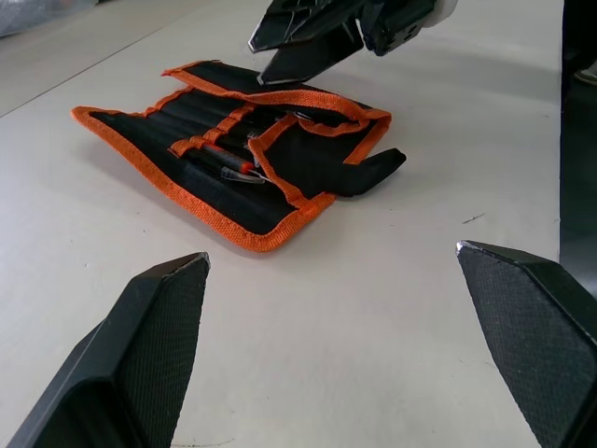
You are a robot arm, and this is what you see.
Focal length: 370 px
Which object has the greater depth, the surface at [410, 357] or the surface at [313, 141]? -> The surface at [313, 141]
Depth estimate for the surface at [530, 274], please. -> 0.072 metres
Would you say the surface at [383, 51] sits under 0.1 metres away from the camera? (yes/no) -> No
